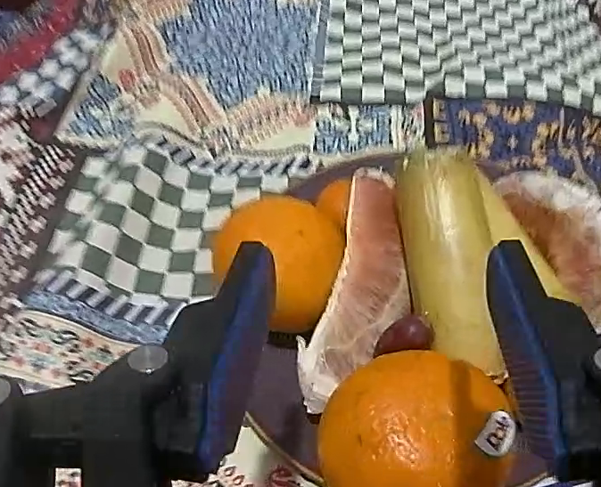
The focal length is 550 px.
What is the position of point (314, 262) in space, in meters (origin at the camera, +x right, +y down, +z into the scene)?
(0.006, 0.008, 0.229)

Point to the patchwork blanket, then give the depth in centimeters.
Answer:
[240,41], 39.7 centimeters

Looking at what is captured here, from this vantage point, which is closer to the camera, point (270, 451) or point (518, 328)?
point (518, 328)

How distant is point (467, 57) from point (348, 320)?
251 mm

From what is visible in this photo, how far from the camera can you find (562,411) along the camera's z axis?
0.07 meters

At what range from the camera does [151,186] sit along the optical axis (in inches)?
11.81

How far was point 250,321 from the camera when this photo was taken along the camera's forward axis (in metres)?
0.10

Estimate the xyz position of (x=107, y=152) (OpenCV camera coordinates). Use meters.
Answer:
(-0.119, -0.050, 0.319)

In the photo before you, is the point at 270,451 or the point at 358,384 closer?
the point at 358,384

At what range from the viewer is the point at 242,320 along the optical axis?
102 mm

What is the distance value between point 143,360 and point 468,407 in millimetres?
112

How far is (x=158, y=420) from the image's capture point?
8.1 centimetres

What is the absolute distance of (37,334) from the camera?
0.23 meters

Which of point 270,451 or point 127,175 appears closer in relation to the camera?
point 270,451

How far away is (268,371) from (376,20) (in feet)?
1.00

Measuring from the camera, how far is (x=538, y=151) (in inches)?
12.93

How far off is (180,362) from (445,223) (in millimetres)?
156

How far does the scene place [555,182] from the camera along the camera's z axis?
25.4 cm
